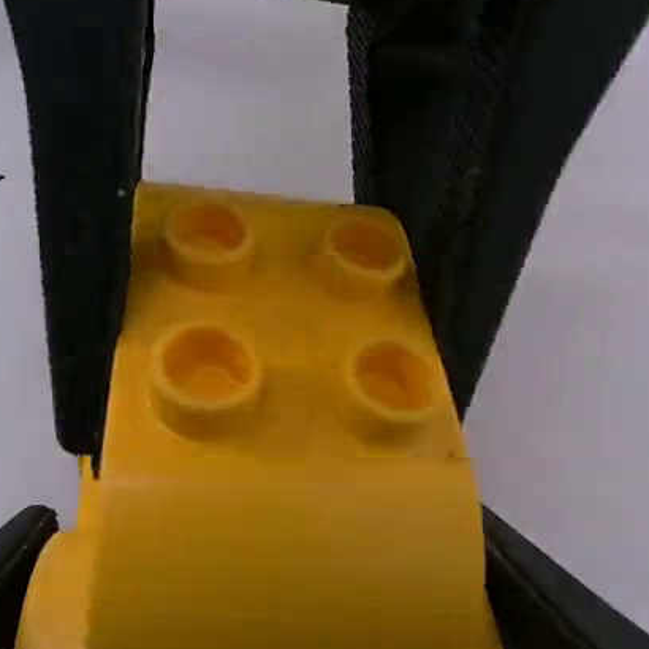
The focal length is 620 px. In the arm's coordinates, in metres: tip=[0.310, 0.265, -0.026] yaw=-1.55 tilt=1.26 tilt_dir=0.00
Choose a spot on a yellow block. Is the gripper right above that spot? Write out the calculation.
Yellow block: at (280, 534)
Where the gripper would land: (261, 540)
Gap right in the picture: about 0.000 m
Gap up in the picture: about -0.017 m
Picture right, in the arm's axes = (cos(yaw), sin(yaw)) = (cos(-1.55), sin(-1.55)) = (0.021, -1.000)
Picture up, in the arm's axes = (-sin(yaw), cos(yaw)) = (1.000, 0.021)
Move = gap right * picture right + gap up * picture up = 0.000 * (0.021, -1.000) + (-0.017) * (1.000, 0.021) = (-0.017, 0.000) m
Target = tip + move = (0.310, 0.265) + (-0.017, 0.000) = (0.293, 0.265) m
Distance to move = sqrt((-0.017)^2 + 0.000^2) = 0.017 m
Lined up (within 0.02 m)? 0.017 < 0.02, so yes
